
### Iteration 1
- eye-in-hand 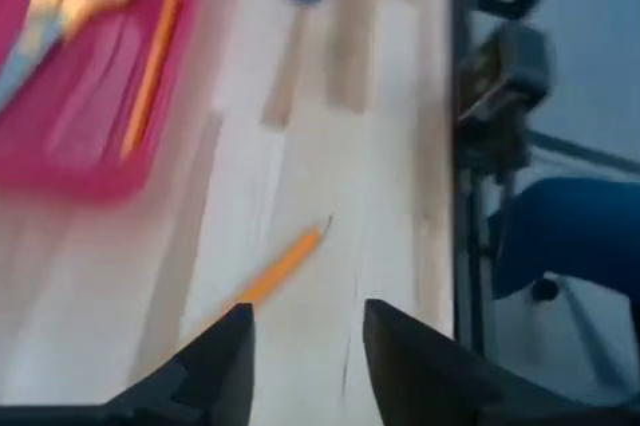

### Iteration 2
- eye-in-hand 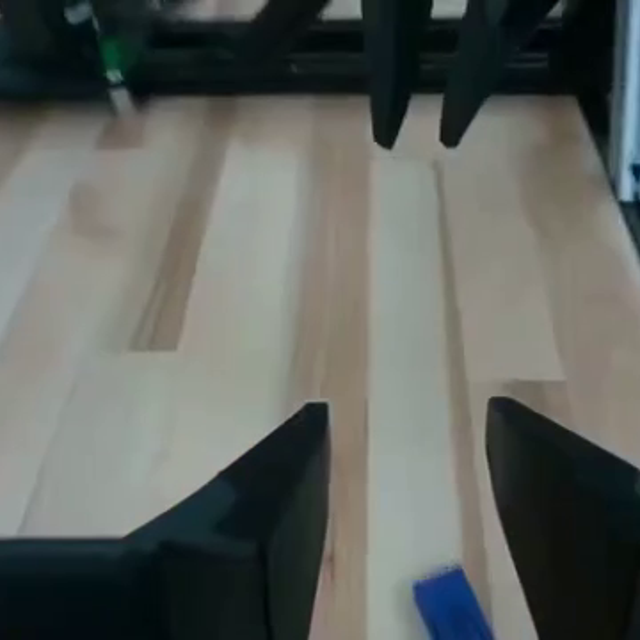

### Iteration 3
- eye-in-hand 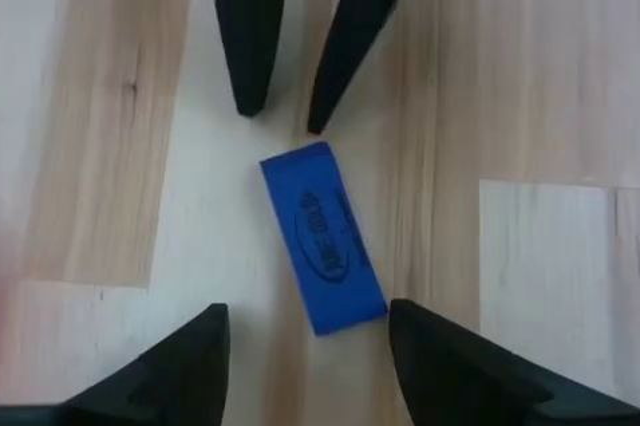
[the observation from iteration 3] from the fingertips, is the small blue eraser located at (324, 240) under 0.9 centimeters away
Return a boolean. False
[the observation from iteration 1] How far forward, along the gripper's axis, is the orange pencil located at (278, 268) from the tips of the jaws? 9.2 centimeters
